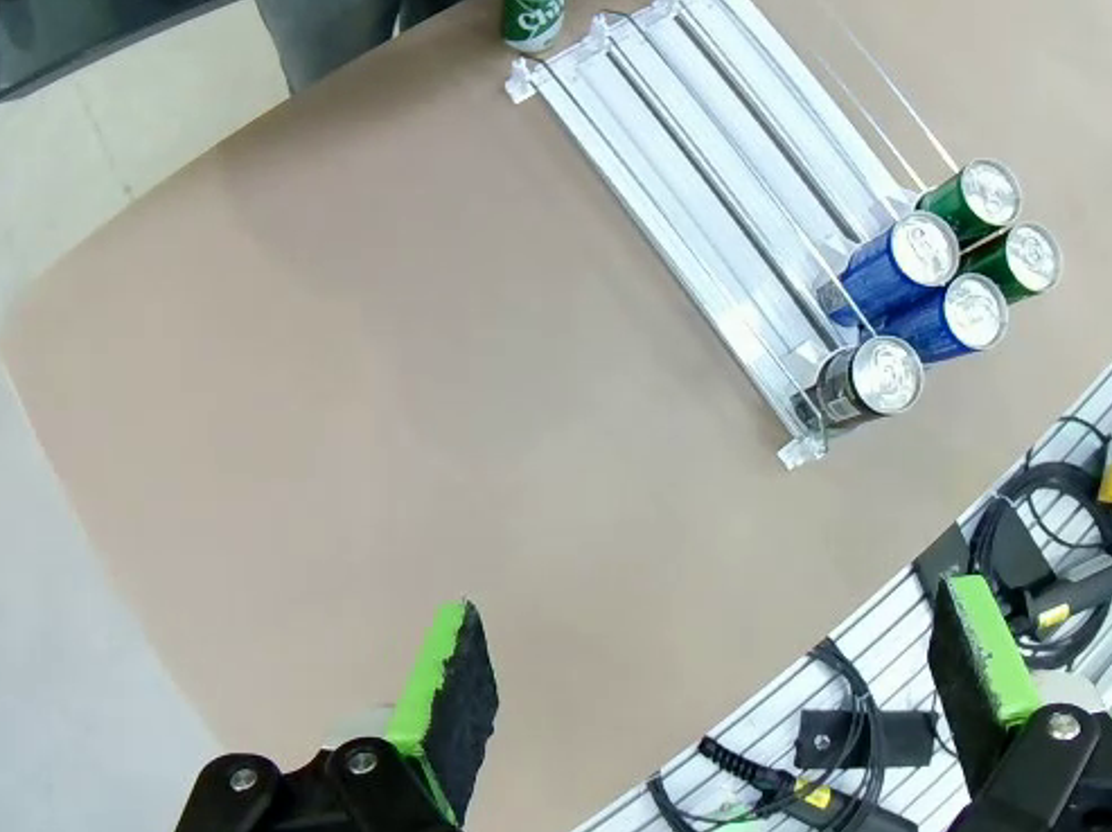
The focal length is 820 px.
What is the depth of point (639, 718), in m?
0.58
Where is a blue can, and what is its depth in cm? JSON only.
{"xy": [907, 260], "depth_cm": 51.3}
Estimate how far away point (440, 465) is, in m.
0.58
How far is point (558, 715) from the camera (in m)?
0.57
